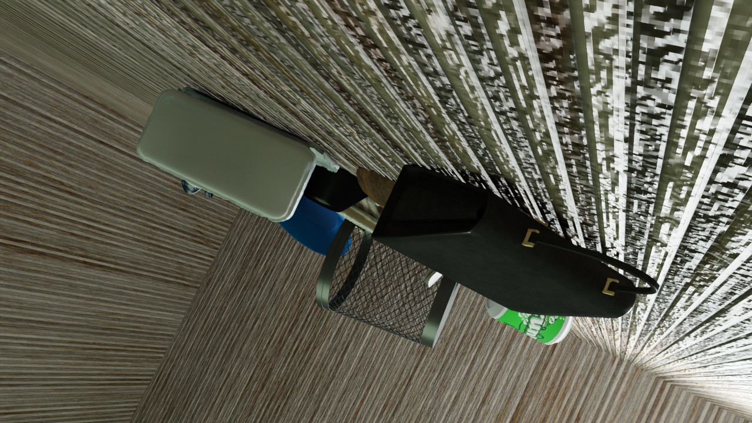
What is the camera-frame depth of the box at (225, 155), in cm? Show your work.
Edge pixels: (161, 93), (334, 171)
Physical size across the view ≈ 22.7 cm
Apparent size = √((334 − 161)² + (171 − 93)²) = 190 px
Focal length ≈ 540 px
Distance = focal length × physical size ÷ apparent size = 540 × 22.7 ÷ 190 = 64.5 cm
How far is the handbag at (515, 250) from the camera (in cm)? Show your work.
Edge pixels: (388, 194), (626, 312)
Physical size across the view ≈ 20.7 cm
Apparent size = √((626 − 388)² + (312 − 194)²) = 266 px
Distance = focal length × physical size ÷ apparent size = 540 × 20.7 ÷ 266 = 42.0 cm
